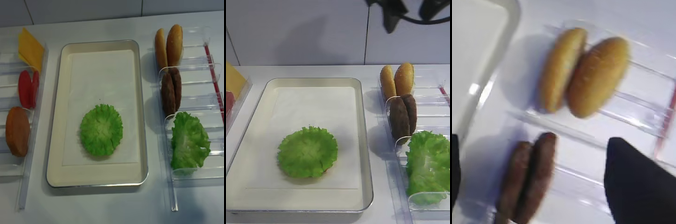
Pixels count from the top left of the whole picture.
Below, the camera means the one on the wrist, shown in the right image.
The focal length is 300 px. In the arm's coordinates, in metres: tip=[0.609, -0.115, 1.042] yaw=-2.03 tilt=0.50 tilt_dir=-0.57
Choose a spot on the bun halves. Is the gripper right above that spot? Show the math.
Bun halves: at (584, 77)
Where the gripper would land: (521, 134)
Error right in the image ≈ 0.060 m
Error up in the image ≈ 0.059 m
Image right, in the arm's axes = (cos(yaw), sin(yaw)) = (cos(-2.03), sin(-2.03)) = (-0.443, -0.896)
Image up, in the arm's axes = (-sin(yaw), cos(yaw)) = (0.896, -0.443)
Move = error right · image right + error up · image up = 0.060 · (-0.443, -0.896) + 0.059 · (0.896, -0.443) = (0.026, -0.080) m
New position = tip + move = (0.609, -0.115) + (0.026, -0.080) = (0.635, -0.195) m
Length of the move = √(0.026² + (-0.080)²) = 0.084 m
Lined up (within 0.02 m)? 0.084 ≥ 0.02, so no
